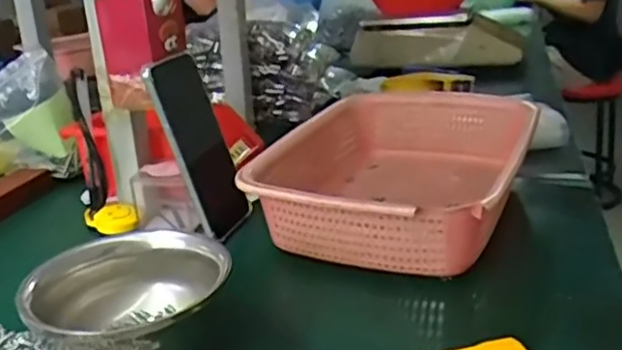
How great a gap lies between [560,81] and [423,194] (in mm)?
1926

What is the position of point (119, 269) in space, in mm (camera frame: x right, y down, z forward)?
(-128, 63, 431)

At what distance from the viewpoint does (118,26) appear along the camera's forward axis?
561 millimetres

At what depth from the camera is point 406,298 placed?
49.0cm

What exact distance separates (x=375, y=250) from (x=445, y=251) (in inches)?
2.11

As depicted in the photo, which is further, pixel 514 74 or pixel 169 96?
pixel 514 74

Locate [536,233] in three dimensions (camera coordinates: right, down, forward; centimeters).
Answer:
(19.5, 5.1, 56.1)

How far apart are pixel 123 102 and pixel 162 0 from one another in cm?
9.5

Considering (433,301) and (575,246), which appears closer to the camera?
(433,301)

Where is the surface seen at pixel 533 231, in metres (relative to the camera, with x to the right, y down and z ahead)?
(0.194, 0.049, 0.564)

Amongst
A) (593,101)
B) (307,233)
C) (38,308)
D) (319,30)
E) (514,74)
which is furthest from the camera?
(593,101)

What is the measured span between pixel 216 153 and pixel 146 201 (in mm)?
96

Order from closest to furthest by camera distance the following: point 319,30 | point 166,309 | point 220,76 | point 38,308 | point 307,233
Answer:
point 38,308 < point 166,309 < point 307,233 < point 220,76 < point 319,30

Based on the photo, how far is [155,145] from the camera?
0.657 metres

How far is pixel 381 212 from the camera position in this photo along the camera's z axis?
1.523 ft

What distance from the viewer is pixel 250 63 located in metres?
0.897

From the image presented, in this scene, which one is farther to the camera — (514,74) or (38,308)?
(514,74)

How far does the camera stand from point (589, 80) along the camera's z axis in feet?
8.398

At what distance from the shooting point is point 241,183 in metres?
0.518

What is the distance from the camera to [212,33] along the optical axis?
34.96 inches

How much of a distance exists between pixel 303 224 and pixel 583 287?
0.709 ft

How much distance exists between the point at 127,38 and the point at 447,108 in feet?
1.130

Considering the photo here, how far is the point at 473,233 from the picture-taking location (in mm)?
467
